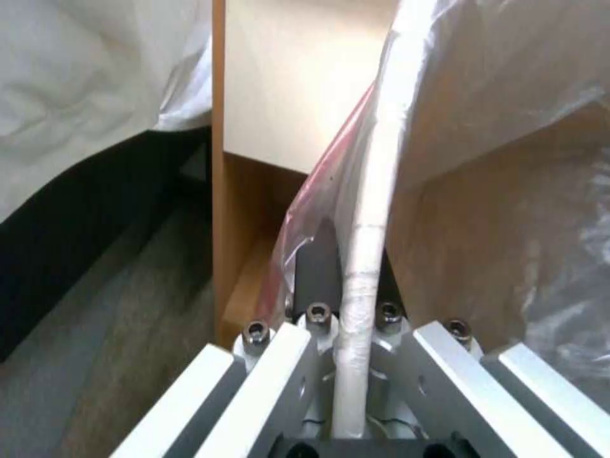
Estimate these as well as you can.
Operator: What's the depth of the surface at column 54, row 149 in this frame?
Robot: 205mm
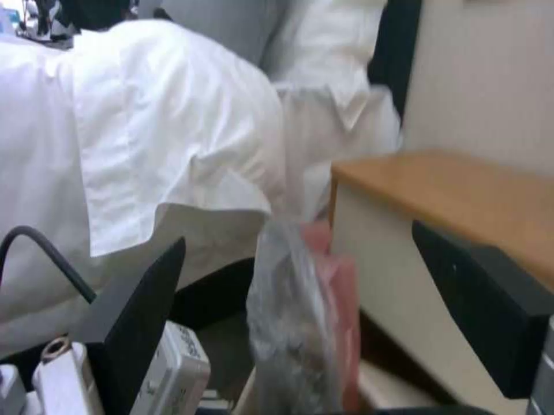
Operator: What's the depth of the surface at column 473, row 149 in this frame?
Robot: 610mm
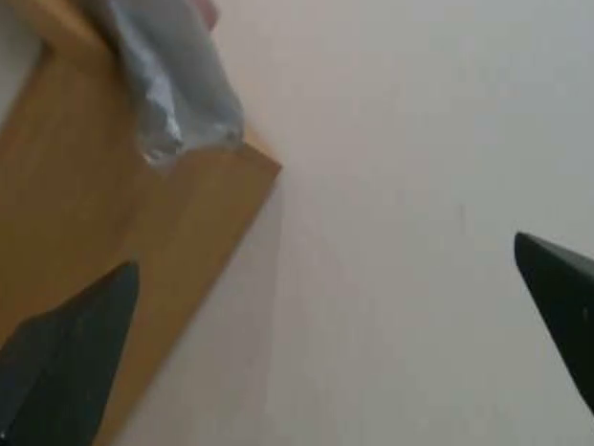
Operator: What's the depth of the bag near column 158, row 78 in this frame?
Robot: 277mm
